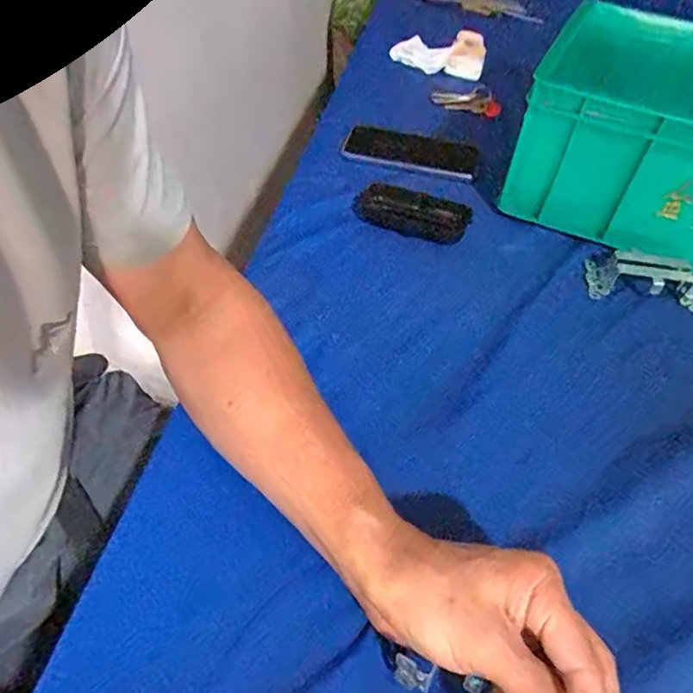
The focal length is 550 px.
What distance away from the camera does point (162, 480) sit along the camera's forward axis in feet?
1.242

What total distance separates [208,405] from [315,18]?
158.7 cm

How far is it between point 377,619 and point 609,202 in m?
0.482

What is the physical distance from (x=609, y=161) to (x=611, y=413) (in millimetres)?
249

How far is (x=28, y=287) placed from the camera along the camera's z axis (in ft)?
0.899

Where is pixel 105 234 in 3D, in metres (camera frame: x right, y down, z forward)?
(-0.138, -0.064, 0.317)

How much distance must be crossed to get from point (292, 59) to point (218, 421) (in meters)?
1.503

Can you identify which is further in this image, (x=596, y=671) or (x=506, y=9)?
(x=506, y=9)

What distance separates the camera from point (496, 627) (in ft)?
0.854

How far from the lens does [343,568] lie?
0.308 metres

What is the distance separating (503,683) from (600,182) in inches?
19.27

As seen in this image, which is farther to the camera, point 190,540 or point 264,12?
point 264,12

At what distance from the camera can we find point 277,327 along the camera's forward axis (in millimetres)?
390

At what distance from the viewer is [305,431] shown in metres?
0.341

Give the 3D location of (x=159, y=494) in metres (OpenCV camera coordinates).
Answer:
(-0.126, 0.100, 0.373)

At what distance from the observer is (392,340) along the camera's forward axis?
2.151 feet

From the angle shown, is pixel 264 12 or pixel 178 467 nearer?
pixel 178 467

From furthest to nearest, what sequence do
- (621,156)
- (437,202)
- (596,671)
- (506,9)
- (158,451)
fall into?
1. (506,9)
2. (437,202)
3. (621,156)
4. (158,451)
5. (596,671)

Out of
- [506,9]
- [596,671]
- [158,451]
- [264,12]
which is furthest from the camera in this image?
[264,12]

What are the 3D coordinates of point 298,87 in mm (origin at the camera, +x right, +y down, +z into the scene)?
(-137, -740, 1582)

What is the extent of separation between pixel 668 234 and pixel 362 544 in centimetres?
46.0

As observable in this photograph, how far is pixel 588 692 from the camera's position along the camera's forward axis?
0.249m

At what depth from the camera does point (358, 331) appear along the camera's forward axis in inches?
26.44
